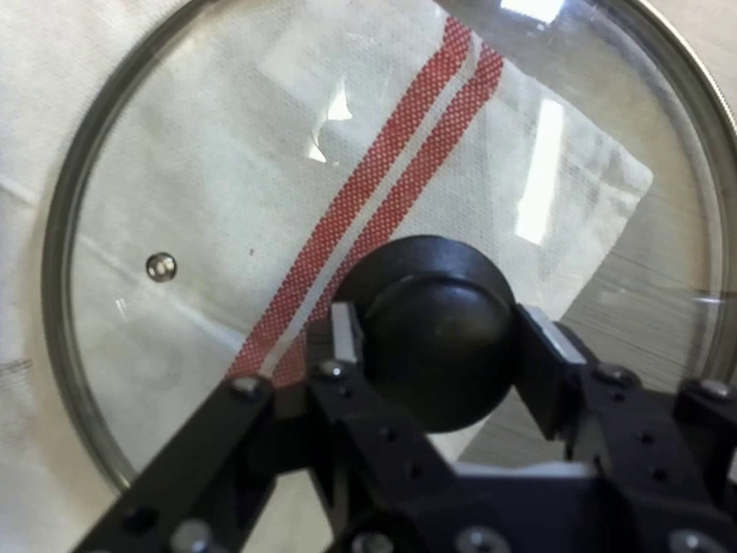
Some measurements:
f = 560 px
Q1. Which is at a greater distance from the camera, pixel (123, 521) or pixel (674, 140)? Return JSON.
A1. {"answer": "pixel (674, 140)"}

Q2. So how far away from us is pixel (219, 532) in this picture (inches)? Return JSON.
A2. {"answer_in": 3.6}

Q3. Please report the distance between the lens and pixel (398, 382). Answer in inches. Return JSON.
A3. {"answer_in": 6.1}

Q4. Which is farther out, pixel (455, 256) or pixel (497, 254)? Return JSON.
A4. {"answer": "pixel (497, 254)"}

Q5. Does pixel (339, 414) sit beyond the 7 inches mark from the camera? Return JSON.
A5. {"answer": false}

